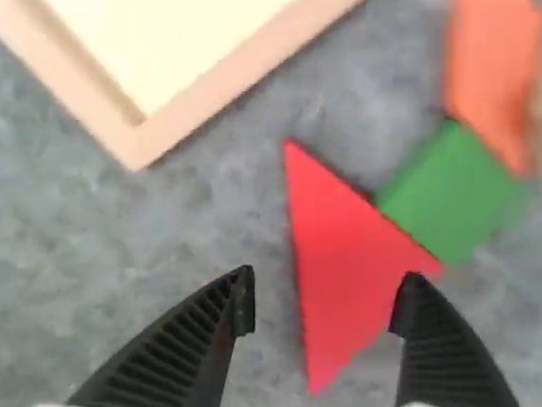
Question: Report the depth value at the red triangle at (345, 260). Roughly is fine.
Answer: About 14 centimeters

Question: For this image, determine the depth of point (165, 2). Roughly is fine.
Answer: About 12 centimeters

Question: Not the pixel distance, the real one: how far is the green square at (452, 190) from the red triangle at (345, 260)? Roughly is fine.
Answer: About 4 centimeters

Question: How far does the green square at (452, 190) lie from the point of view of this shot? Roughly is fine.
Answer: About 14 centimeters

Question: Depth estimate for point (355, 96), please. Roughly is fine.
Answer: About 13 centimeters

Question: From this vantage point, how far off is point (83, 235)? Roughly is fine.
Answer: About 14 centimeters

